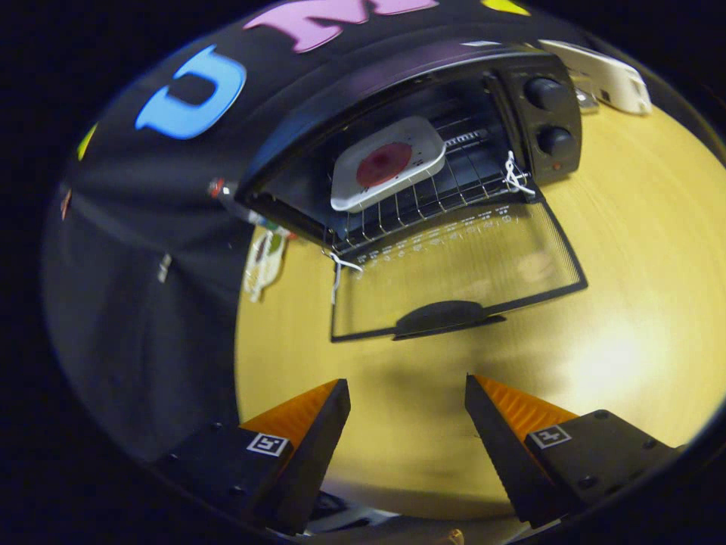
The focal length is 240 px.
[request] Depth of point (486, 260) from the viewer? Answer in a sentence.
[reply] Point (486, 260) sits about 24.3 centimeters away.
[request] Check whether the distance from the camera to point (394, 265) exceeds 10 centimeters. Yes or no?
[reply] Yes
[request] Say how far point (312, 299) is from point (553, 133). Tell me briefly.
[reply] ~43.0 centimeters
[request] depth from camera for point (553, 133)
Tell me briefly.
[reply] About 13.0 centimeters from the camera.
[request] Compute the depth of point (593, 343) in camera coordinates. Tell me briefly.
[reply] About 13.6 centimeters from the camera.
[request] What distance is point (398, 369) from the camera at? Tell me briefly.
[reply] 26.5 centimeters.
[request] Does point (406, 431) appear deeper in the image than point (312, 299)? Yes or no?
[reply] No
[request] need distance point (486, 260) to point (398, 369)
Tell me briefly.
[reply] approx 17.6 centimeters
